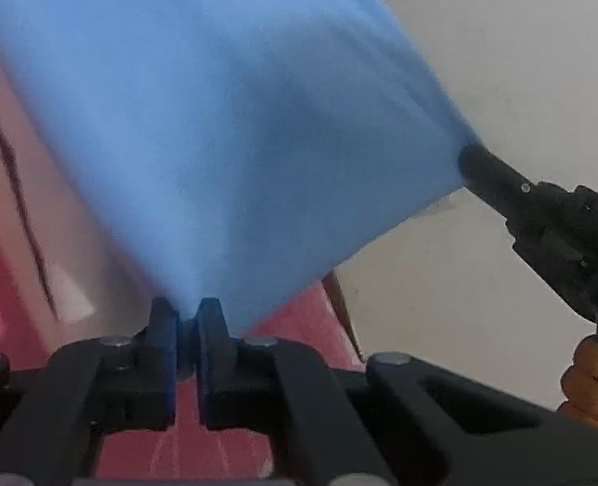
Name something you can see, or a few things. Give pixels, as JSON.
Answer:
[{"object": "light blue garment", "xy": [162, 9]}]

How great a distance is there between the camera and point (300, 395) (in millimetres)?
87

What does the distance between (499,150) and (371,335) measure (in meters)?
0.503

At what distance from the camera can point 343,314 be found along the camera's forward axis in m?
1.340

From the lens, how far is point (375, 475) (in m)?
0.069

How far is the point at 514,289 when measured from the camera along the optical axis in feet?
3.711

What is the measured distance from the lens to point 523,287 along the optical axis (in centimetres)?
112.0

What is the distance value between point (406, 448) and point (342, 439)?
1.2cm

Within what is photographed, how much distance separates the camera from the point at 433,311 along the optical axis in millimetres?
1234

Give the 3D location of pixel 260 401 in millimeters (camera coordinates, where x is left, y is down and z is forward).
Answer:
(6, 27, 99)

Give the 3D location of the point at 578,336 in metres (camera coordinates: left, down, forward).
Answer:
(-0.560, 0.195, 1.098)

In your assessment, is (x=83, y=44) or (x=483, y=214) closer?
(x=83, y=44)

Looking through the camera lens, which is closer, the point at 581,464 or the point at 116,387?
the point at 581,464

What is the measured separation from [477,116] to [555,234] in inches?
31.05

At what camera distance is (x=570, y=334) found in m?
1.104

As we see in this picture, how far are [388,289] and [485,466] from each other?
1208 millimetres

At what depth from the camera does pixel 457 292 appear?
119.3 cm
